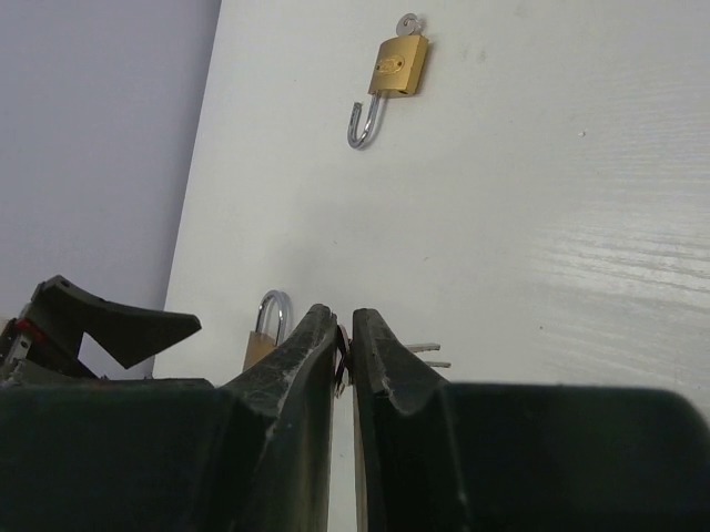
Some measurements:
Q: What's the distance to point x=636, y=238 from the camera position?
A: About 18.7 centimetres.
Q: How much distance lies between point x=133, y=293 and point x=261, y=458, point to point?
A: My estimate is 83.7 centimetres.
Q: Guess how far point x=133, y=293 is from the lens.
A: 78.6 centimetres, roughly.
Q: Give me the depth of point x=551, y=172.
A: It's about 22.4 centimetres away.
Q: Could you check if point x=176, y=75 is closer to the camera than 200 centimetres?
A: yes
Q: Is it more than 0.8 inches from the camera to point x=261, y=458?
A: yes
